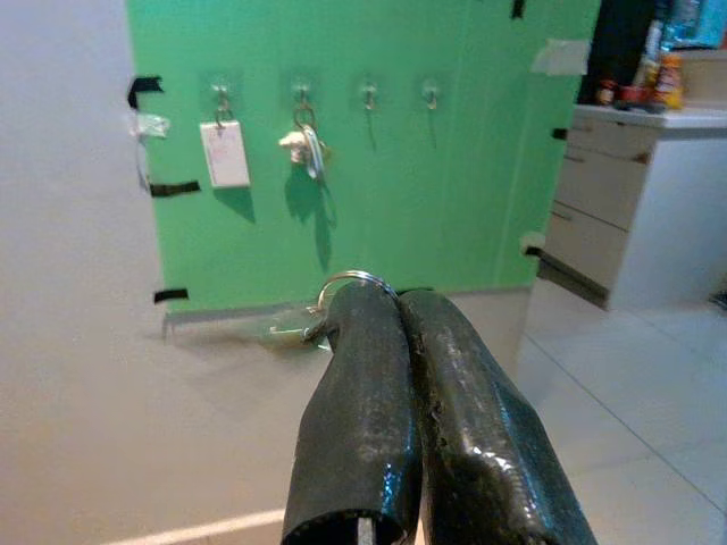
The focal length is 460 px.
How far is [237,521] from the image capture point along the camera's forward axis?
0.831 metres

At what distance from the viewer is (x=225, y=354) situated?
674mm

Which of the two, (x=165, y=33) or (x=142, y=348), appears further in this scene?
(x=142, y=348)

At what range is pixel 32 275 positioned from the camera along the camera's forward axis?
568mm

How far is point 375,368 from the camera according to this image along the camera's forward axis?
65 mm

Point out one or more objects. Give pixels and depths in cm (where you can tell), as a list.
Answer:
- green board (453, 170): 63.7 cm
- bottles (665, 77)
- white cabinet (637, 216)
- white tag (224, 153): 54.6 cm

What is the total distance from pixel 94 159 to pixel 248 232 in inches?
7.46

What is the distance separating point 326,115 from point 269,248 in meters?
0.186

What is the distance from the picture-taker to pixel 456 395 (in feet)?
0.201

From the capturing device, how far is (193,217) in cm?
57.6

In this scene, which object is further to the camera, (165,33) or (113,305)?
(113,305)

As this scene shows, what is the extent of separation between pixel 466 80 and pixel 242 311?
43.0 centimetres

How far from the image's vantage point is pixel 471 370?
0.212 feet

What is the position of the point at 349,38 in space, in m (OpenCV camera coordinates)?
(-0.015, -0.266, 0.538)

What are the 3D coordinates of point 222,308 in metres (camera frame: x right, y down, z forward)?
(-0.193, 0.058, 0.639)

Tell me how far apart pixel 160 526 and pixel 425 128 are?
0.785 m

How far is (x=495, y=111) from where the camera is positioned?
61.7cm
